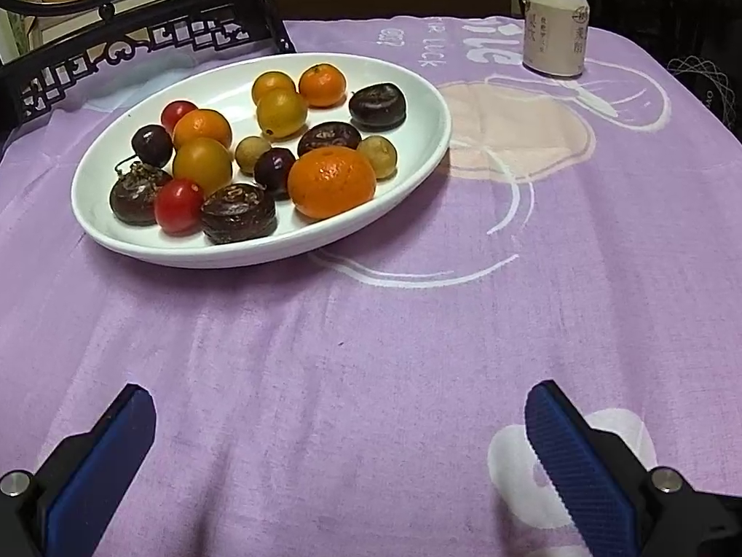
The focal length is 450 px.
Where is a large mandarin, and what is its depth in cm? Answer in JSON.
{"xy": [331, 183], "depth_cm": 22.3}
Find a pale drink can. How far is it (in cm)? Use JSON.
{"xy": [554, 29], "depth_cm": 34.8}
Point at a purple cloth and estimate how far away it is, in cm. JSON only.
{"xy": [604, 258], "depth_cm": 21.1}
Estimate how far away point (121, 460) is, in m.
0.083
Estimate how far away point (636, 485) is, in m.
0.060
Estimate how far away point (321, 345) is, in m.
0.198
